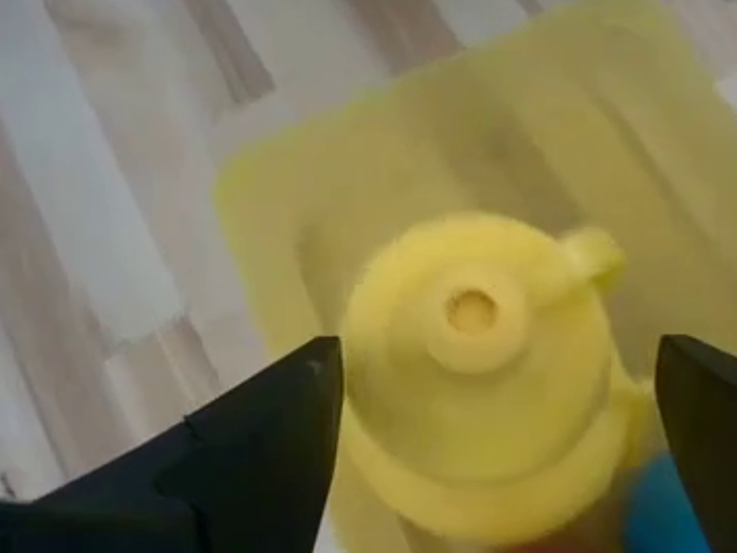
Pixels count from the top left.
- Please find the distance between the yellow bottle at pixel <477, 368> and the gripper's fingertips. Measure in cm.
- 0.6 centimetres.
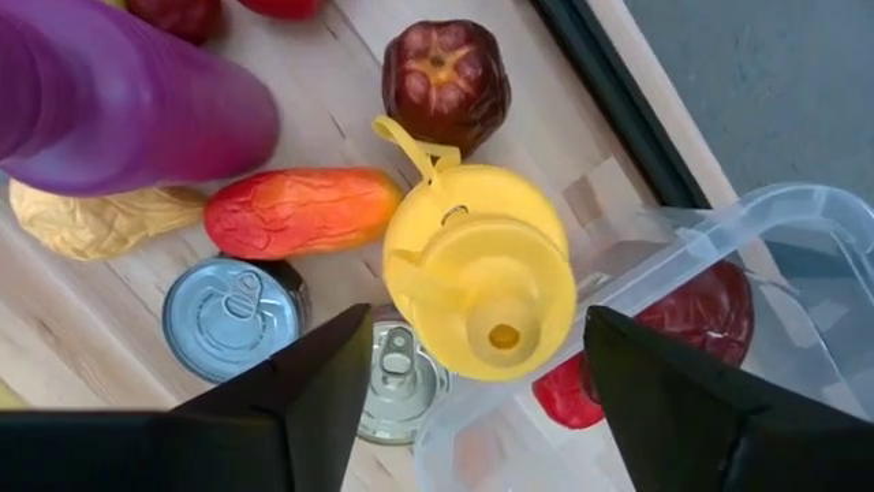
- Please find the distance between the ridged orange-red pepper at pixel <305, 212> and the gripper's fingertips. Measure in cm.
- 16.6 centimetres.
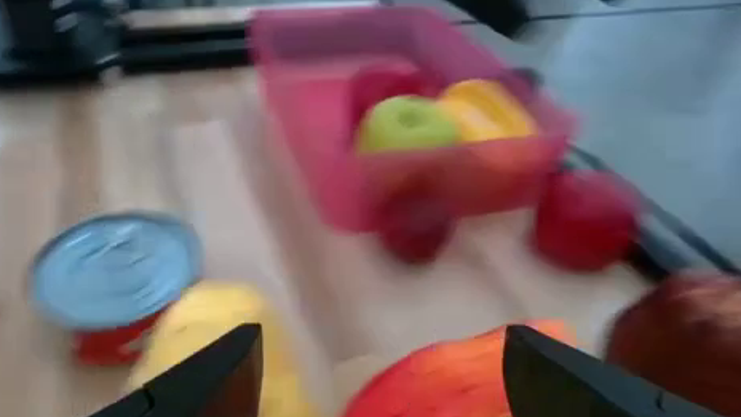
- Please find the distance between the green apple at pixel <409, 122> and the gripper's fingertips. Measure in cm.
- 26.0 centimetres.
